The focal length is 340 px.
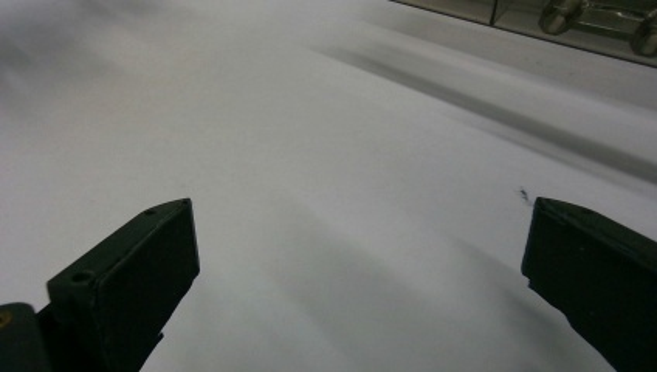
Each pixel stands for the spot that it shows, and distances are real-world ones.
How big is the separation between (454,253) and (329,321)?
4.8cm

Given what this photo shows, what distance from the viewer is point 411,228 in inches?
4.85

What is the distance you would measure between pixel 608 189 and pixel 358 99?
107mm

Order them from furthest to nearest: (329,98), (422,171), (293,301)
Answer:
(329,98)
(422,171)
(293,301)

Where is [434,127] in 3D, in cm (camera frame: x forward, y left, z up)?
(14.9, -4.7, 2.6)

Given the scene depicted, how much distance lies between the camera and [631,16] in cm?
9.5

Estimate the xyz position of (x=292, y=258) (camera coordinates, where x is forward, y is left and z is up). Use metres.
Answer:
(0.125, 0.013, -0.027)

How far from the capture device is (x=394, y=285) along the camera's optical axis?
112 mm

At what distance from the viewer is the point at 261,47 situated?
0.689 feet

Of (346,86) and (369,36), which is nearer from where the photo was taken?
(346,86)

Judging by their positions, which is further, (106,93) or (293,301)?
(106,93)

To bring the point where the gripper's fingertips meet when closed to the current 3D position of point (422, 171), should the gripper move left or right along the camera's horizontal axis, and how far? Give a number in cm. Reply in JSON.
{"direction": "right", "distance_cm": 2.9}

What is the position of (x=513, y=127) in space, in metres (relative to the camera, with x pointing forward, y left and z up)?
(0.141, -0.078, 0.024)

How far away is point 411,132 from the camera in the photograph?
0.491 feet

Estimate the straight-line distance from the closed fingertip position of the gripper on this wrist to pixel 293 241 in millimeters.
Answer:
31

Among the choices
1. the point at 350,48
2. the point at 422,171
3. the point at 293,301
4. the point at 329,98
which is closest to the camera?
the point at 293,301

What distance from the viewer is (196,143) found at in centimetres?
17.0

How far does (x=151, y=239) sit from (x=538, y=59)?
0.594 feet

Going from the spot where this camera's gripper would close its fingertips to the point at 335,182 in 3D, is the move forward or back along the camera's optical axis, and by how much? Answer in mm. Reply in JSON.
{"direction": "forward", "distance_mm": 29}

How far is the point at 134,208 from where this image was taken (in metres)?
0.153

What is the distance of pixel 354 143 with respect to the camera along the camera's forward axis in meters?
0.152

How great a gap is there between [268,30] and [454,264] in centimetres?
18.6

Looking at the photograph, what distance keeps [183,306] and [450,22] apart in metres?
0.196

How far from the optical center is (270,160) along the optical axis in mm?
155

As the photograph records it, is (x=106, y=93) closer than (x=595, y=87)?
No

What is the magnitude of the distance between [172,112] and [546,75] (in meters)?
0.191

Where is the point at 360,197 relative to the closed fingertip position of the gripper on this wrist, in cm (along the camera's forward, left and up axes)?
(2.2, -0.4, 0.2)
